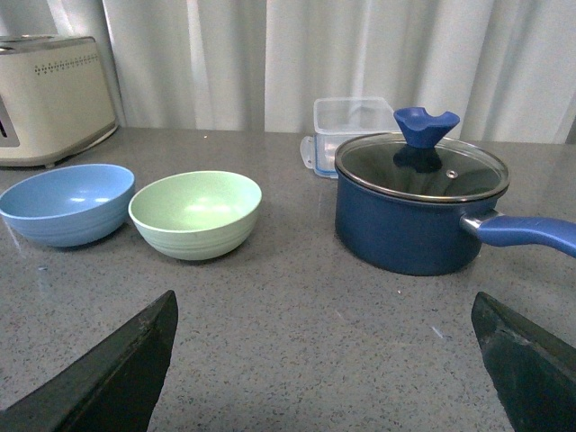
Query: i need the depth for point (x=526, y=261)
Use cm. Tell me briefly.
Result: In camera coordinates, point (x=526, y=261) has a depth of 36.1 cm.
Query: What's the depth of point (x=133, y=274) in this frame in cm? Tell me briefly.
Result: The camera's distance to point (x=133, y=274) comes out to 34.4 cm.
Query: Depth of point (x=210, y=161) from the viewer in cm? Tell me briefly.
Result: Along the camera's viewing axis, point (x=210, y=161) is 59.9 cm out.
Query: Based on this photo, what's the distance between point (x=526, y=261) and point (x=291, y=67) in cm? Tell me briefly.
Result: The straight-line distance between point (x=526, y=261) and point (x=291, y=67) is 50.9 cm.
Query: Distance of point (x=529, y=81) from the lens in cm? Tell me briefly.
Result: Point (x=529, y=81) lies at roughly 63.6 cm from the camera.
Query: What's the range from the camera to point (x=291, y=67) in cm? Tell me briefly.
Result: Looking through the camera, point (x=291, y=67) is about 67.0 cm away.
